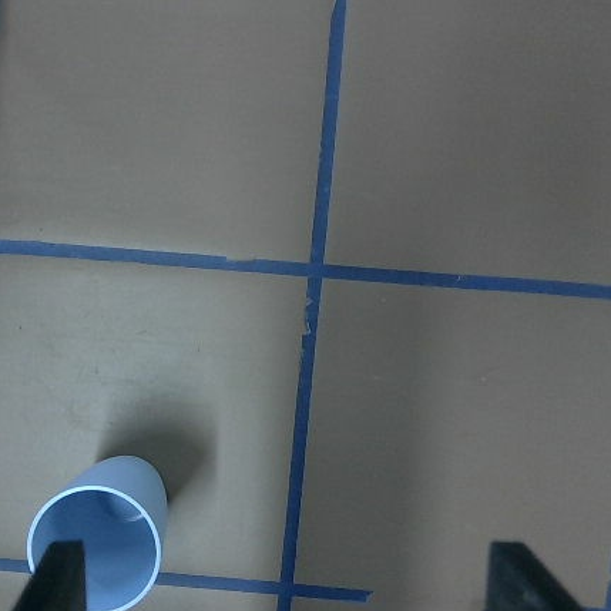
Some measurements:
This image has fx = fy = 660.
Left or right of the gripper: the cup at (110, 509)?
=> The cup at (110, 509)? left.
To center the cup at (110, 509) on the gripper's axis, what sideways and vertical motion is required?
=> Shift 4.0 in to the left and 4.6 in down.
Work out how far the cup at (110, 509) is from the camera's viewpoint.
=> About 19.1 in.
